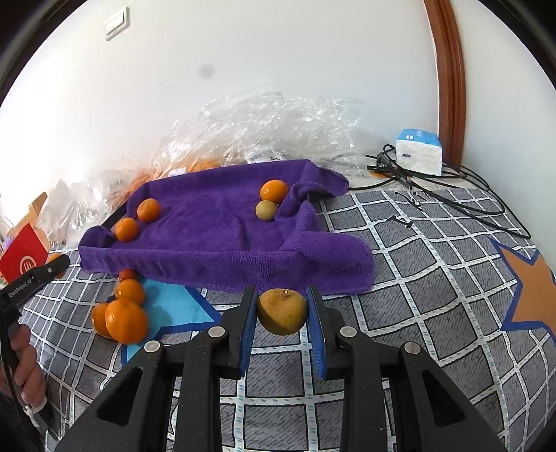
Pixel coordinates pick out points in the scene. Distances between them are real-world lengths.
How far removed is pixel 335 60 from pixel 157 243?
18.70 inches

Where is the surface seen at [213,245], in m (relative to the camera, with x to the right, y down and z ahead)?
(-0.073, 0.010, 0.223)

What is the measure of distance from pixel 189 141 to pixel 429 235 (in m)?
0.453

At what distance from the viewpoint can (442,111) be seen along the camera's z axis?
34.7cm

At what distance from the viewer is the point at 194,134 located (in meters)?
0.385

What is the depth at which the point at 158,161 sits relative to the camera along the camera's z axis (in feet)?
1.302

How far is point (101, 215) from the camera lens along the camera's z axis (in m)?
0.316

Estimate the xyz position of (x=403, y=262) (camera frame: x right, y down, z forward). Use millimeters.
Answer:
(107, 23, 168)

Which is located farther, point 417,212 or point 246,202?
point 246,202

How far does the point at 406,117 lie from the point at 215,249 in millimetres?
500

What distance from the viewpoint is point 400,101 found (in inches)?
14.46

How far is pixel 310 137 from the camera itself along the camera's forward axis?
0.366 meters

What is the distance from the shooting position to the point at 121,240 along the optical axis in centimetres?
24.7

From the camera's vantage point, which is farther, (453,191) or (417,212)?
(453,191)

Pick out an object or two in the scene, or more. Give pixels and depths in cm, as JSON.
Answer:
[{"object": "small orange fruit", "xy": [274, 190], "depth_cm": 25.8}, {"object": "dull yellow-green fruit", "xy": [282, 311], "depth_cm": 9.9}, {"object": "purple towel", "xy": [209, 240], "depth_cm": 23.2}, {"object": "pale yellowish fruit", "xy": [267, 209], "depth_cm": 23.6}]

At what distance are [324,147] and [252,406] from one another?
1.298 feet

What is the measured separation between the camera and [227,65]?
0.337 m

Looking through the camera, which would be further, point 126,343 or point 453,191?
point 453,191
